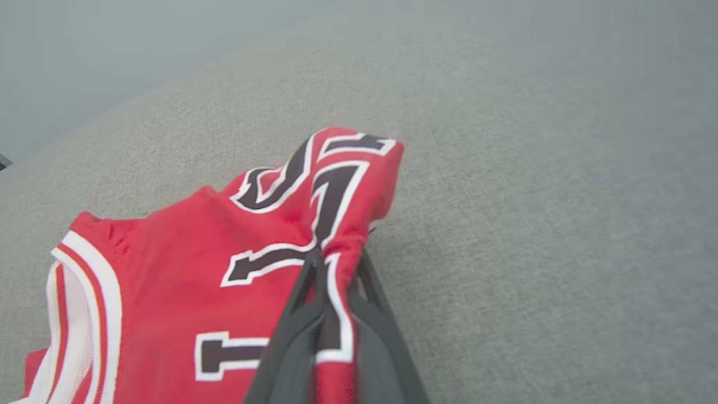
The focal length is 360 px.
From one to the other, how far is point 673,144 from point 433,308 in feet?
0.430

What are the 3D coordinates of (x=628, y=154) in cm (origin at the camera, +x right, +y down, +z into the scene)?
(12.2, -2.2, 16.8)

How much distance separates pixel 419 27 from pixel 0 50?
0.754m

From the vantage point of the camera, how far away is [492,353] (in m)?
0.136

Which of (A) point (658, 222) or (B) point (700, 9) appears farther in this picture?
(B) point (700, 9)

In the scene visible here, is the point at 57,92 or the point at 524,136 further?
the point at 57,92

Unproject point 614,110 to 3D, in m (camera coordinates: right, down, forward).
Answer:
(0.127, -0.046, 0.185)

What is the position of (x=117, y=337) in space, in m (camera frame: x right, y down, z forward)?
(-0.110, 0.062, 0.154)

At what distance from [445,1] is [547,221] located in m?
0.223

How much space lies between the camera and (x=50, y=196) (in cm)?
29.8

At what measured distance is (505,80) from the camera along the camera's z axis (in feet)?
0.709

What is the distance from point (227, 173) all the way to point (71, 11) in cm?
59.6

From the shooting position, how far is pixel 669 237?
0.145 meters

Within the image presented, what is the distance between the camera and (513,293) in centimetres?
14.7

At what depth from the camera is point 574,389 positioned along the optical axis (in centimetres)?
12.5

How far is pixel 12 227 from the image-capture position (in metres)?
0.290

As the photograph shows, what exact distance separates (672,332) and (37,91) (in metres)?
0.928

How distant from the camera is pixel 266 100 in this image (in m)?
0.277

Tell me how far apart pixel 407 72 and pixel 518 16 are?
8.9 cm

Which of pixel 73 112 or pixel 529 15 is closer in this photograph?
pixel 529 15

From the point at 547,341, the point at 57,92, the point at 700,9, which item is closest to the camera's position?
the point at 547,341

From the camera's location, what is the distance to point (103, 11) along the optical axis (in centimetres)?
56.3

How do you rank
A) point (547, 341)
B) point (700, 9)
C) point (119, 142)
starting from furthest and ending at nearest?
point (119, 142) → point (700, 9) → point (547, 341)
